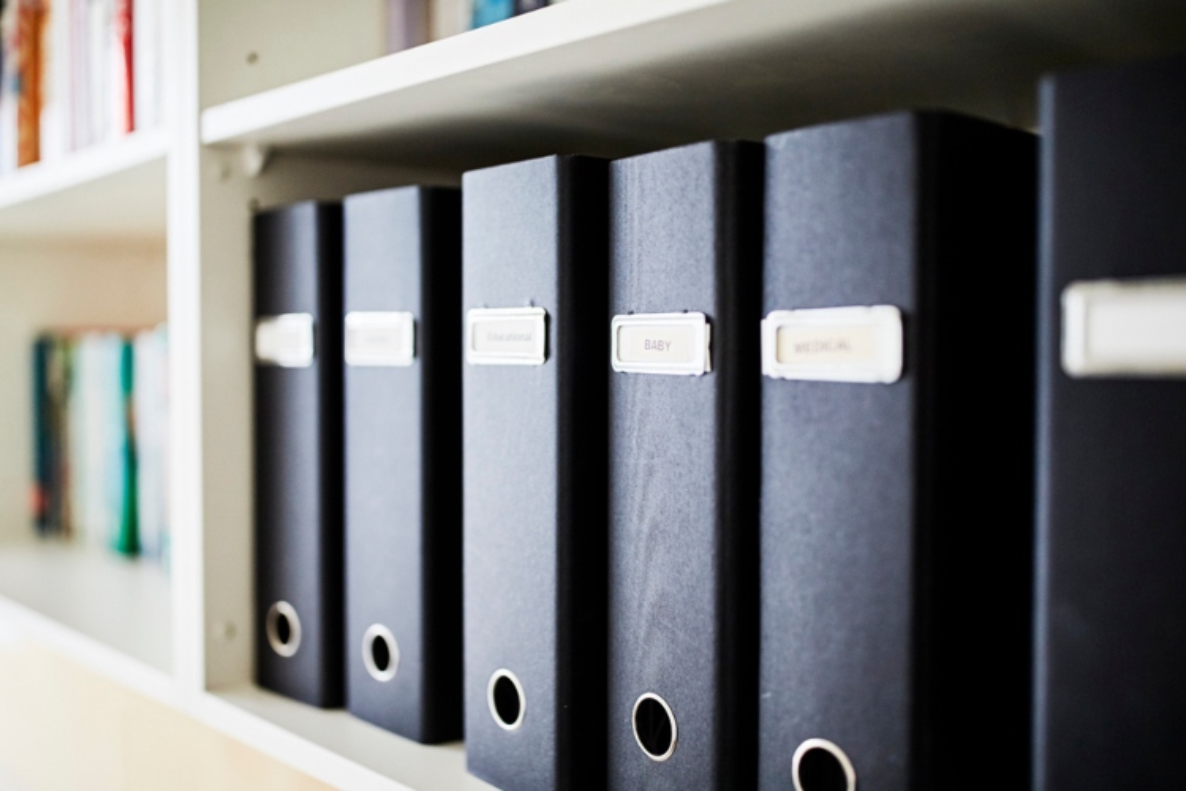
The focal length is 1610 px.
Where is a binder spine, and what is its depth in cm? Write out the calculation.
Location: (407, 462)
Opposite edges: (407, 187), (411, 738)
Span in pixels = √((411 - 407)² + (738 - 187)²) = 551 px
Actual span ≈ 31.1 cm
Distance = focal length × actual span / span in pixels = 1610 × 31.1 / 551 = 90.9 cm
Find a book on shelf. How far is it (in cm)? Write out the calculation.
Location: (101, 439)
Opposite edges: (95, 331), (108, 549)
Span in pixels = √((108 - 95)² + (549 - 331)²) = 218 px
Actual span ≈ 20.7 cm
Distance = focal length × actual span / span in pixels = 1610 × 20.7 / 218 = 152.9 cm
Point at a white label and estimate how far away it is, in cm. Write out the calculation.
Location: (834, 344)
Opposite edges: (762, 345), (902, 344)
Span in pixels = √((902 - 762)² + (345 - 344)²) = 140 px
Actual span ≈ 6.1 cm
Distance = focal length × actual span / span in pixels = 1610 × 6.1 / 140 = 70.2 cm
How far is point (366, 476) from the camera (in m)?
0.933
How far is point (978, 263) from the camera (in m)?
0.697
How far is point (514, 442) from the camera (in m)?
0.829
